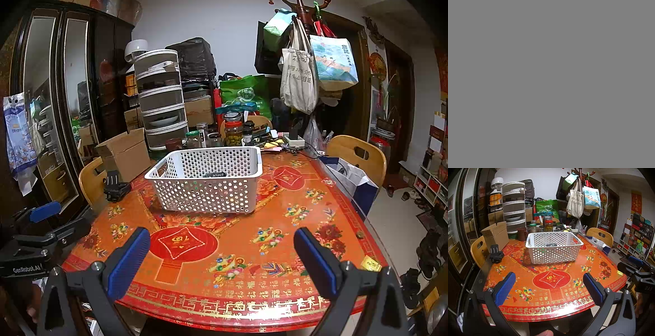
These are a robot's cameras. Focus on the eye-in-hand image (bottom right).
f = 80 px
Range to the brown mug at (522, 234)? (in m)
roughly 0.683 m
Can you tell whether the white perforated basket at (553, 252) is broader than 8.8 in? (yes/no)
yes
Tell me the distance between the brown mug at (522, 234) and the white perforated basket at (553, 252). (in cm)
roughly 42.1 cm
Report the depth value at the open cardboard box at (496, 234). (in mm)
roughly 472 mm
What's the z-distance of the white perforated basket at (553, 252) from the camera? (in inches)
roughly 15.6 in
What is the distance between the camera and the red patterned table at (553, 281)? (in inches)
roughly 13.8 in
